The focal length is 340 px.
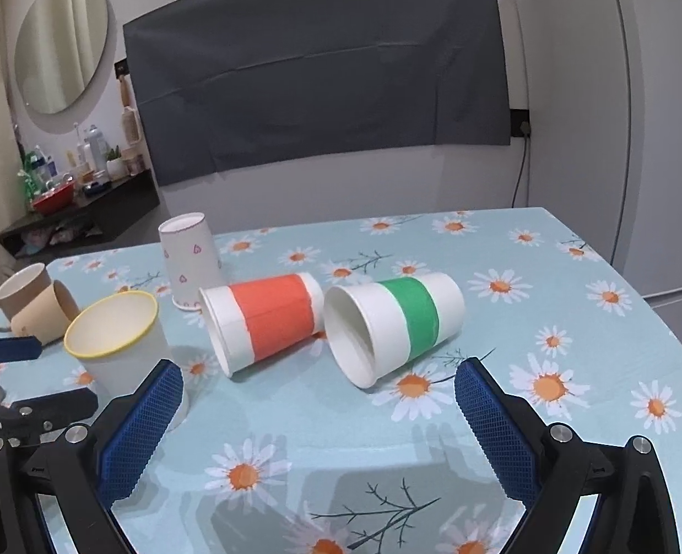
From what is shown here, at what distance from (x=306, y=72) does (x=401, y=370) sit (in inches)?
33.72

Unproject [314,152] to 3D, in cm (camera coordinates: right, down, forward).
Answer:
(-7.2, -35.8, 93.3)

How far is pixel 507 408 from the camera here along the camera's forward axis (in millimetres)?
80

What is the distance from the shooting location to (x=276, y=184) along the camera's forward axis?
39.01 inches

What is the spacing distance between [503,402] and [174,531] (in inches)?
7.54

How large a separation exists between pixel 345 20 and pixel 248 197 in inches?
24.24

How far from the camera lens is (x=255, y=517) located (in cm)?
15.3

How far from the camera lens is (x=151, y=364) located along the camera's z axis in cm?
17.9

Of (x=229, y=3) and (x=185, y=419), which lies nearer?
(x=185, y=419)

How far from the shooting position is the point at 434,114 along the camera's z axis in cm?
85.6

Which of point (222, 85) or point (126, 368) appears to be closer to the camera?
point (126, 368)

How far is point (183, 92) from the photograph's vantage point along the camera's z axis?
837mm

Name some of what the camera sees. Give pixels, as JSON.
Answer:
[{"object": "green band", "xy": [418, 316]}, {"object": "orange band", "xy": [265, 322]}, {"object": "fridge", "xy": [634, 132]}]

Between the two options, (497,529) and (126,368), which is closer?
(497,529)

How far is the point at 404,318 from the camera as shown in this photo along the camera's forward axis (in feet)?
0.701

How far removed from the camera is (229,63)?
0.793 meters

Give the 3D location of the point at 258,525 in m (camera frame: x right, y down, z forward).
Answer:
(-0.043, 0.141, 0.149)

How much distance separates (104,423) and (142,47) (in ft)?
3.815
